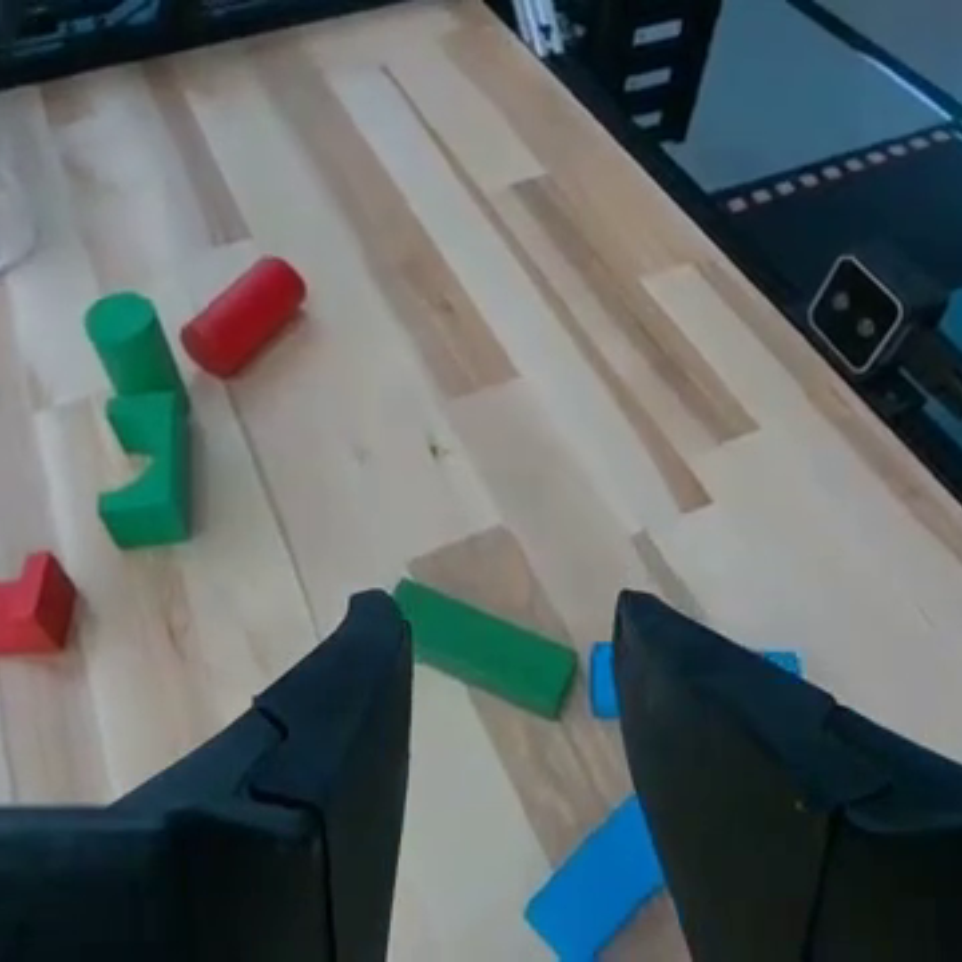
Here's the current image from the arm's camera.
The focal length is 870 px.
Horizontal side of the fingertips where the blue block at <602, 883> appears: right
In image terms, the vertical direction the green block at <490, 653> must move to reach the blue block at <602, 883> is down.
